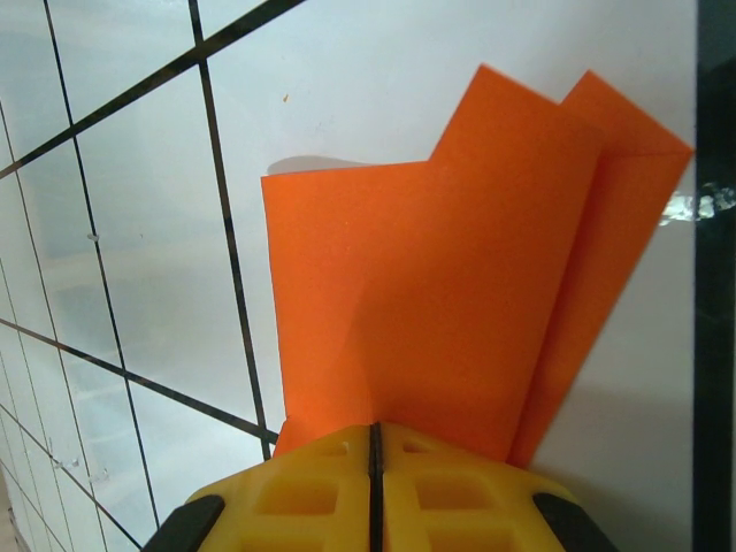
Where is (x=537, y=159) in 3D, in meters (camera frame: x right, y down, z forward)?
(0.023, -0.016, 0.060)

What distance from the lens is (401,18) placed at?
0.235 ft

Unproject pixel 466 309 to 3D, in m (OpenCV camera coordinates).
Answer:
(0.016, 0.005, 0.072)

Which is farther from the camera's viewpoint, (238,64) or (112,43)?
(112,43)

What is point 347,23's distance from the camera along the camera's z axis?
0.079m

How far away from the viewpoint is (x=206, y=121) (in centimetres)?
11.4

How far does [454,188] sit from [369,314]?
0.029m

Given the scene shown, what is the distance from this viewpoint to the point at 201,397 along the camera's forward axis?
0.483 ft

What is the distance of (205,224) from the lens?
0.124 metres

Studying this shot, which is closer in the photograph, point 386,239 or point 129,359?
point 386,239

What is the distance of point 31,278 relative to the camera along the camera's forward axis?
0.875 feet

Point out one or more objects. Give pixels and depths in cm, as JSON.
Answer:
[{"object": "orange paper", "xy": [460, 289], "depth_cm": 7.2}]

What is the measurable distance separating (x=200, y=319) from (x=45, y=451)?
317mm

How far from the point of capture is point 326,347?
9.6 centimetres

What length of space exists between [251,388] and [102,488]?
19.8 centimetres

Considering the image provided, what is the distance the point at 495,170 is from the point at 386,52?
2.9cm

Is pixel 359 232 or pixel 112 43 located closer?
pixel 359 232

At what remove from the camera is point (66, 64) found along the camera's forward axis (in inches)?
6.55
